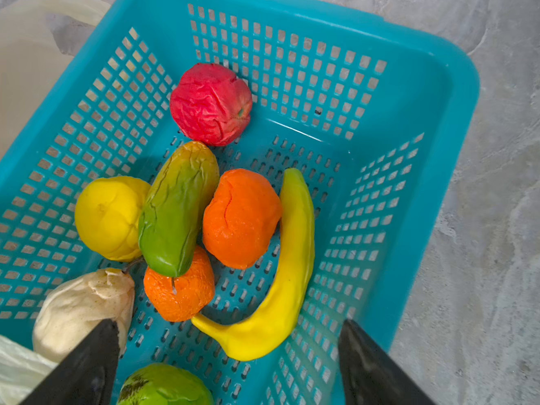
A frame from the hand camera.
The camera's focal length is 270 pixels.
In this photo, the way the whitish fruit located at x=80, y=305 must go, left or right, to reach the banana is right.
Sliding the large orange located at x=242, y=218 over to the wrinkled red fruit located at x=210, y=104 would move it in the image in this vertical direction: up.
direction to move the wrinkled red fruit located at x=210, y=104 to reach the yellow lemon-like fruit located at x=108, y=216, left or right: left
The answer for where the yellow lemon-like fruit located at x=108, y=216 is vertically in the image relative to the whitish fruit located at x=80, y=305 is up.
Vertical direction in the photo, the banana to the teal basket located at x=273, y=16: up.
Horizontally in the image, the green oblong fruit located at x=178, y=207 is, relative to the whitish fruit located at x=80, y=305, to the right.
